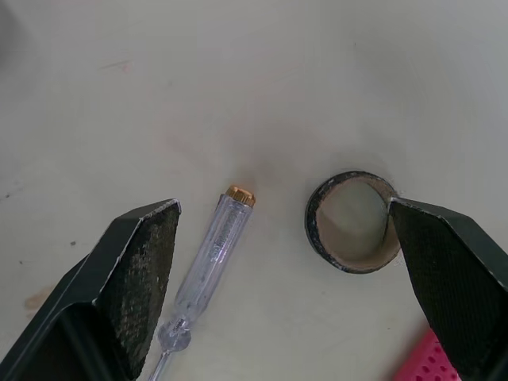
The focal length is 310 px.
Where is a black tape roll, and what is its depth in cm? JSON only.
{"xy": [314, 234], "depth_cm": 12.6}
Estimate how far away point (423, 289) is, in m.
0.081
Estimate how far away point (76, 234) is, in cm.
11.9
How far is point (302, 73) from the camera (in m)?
0.131
